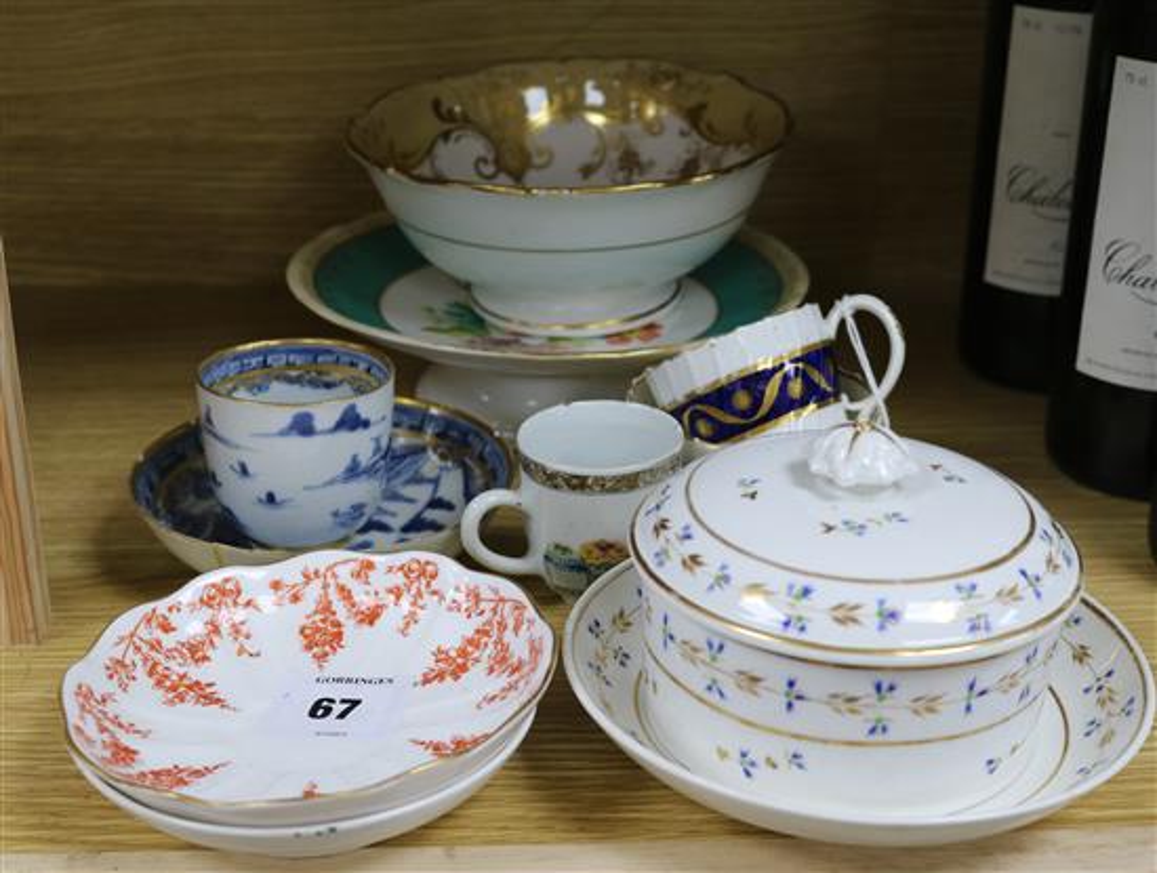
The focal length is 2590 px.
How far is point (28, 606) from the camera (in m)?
0.94
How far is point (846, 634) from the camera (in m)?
0.80
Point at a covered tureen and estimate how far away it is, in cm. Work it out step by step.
Location: (850, 617)
Edges: (644, 592), (1057, 642)
Size in pixels = sqrt((1057 - 644)^2 + (642 - 592)^2) = 416 px
Physical size: about 13.2 cm
Distance from the camera = focal length * physical size / size in pixels = 2590 * 13.2 / 416 = 82.2 cm
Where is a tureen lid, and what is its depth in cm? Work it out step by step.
Location: (859, 554)
Edges: (636, 529), (1078, 575)
Size in pixels = sqrt((1078 - 636)^2 + (575 - 529)^2) = 444 px
Physical size: about 14.1 cm
Distance from the camera = focal length * physical size / size in pixels = 2590 * 14.1 / 444 = 82.2 cm
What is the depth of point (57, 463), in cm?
108.1
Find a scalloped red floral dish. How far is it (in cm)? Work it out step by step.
Location: (310, 686)
Edges: (70, 724), (554, 644)
Size in pixels = sqrt((554 - 70)^2 + (724 - 644)^2) = 491 px
Physical size: about 17.0 cm
Distance from the camera = focal length * physical size / size in pixels = 2590 * 17.0 / 491 = 89.7 cm
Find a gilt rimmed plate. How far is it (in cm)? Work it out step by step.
Location: (455, 335)
Edges: (291, 289), (796, 306)
Size in pixels = sqrt((796 - 291)^2 + (306 - 289)^2) = 505 px
Physical size: about 21.9 cm
Distance from the camera = focal length * physical size / size in pixels = 2590 * 21.9 / 505 = 112.3 cm
